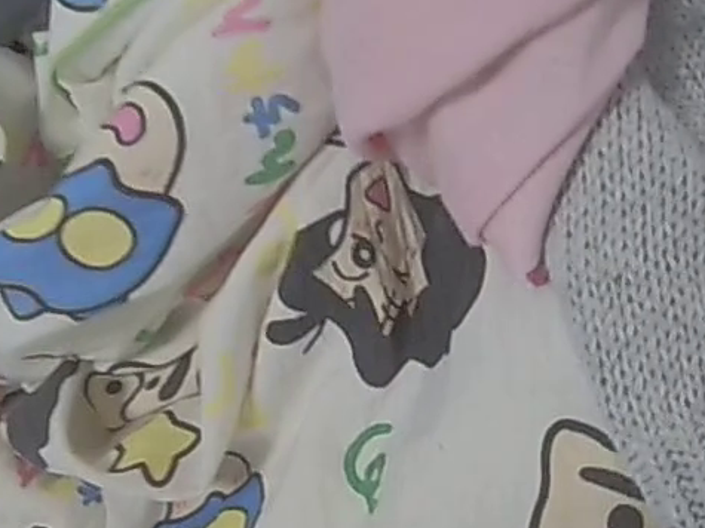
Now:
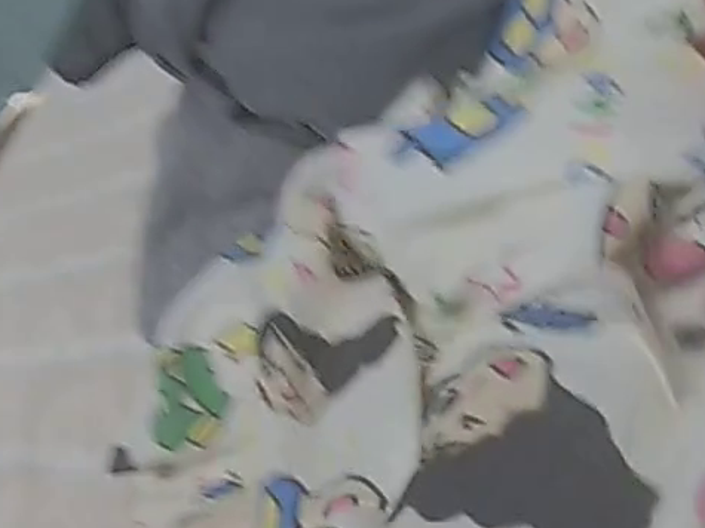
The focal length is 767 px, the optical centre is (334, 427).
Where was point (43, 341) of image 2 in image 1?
out of view
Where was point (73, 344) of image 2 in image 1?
out of view
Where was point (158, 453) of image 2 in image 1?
out of view
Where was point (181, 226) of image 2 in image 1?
out of view
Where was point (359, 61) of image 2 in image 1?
out of view
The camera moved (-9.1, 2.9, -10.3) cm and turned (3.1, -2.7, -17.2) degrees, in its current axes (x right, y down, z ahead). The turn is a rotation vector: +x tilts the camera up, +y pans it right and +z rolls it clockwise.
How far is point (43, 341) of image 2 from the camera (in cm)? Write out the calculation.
In image 1: out of view, so can't triangulate
Depth ≈ 51.4 cm
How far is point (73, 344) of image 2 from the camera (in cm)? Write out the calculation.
In image 1: out of view, so can't triangulate
Depth ≈ 49.1 cm
